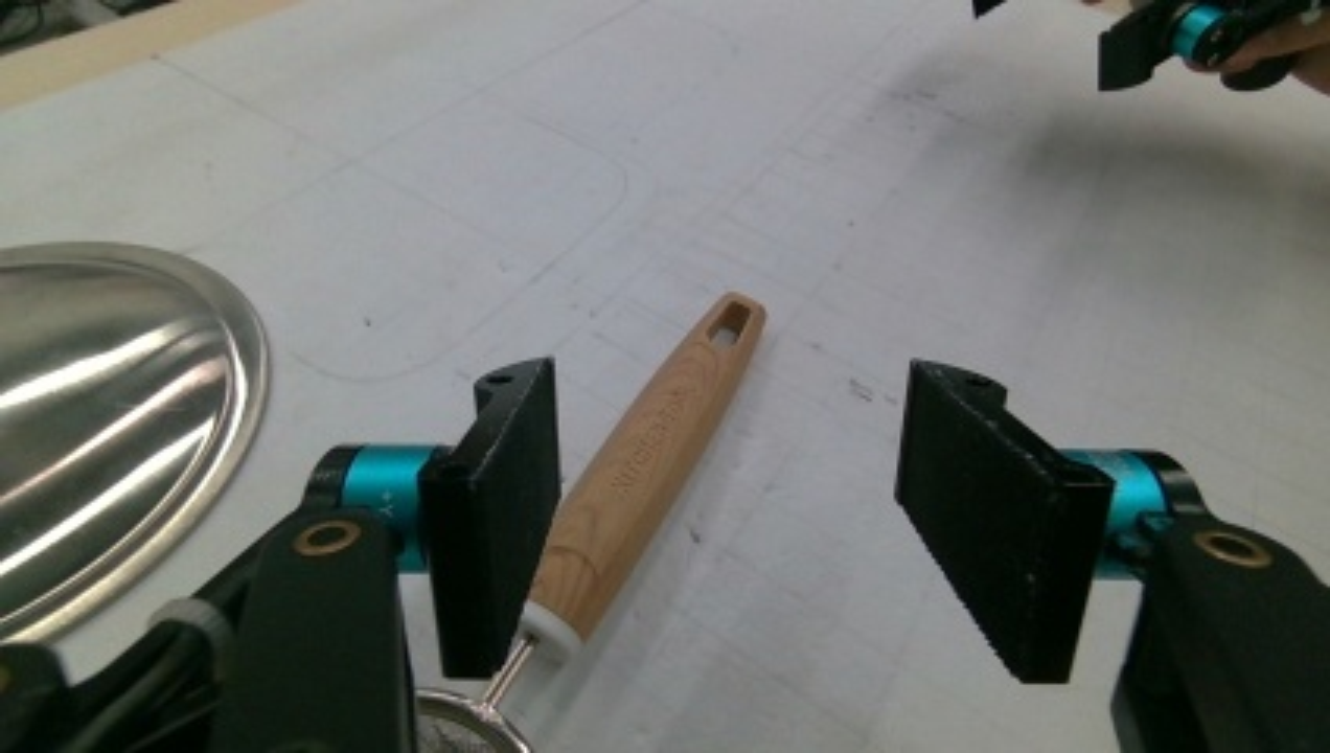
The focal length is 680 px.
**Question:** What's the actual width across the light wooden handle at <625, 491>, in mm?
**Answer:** 23 millimetres.

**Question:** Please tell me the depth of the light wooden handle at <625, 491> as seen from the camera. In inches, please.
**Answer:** 6.5 inches.

